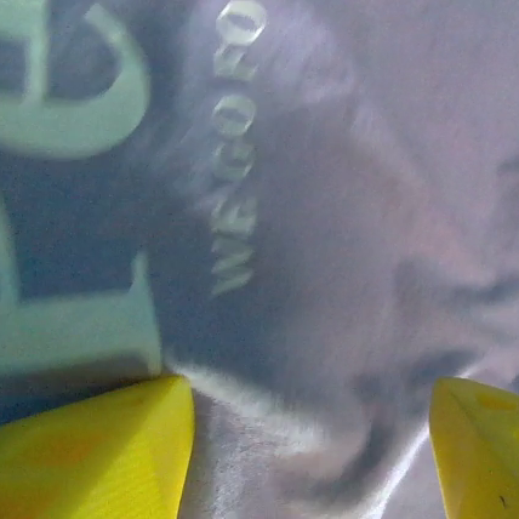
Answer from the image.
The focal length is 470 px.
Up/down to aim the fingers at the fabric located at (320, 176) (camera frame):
up
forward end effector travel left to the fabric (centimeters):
3.5
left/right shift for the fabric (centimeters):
right: 0.2
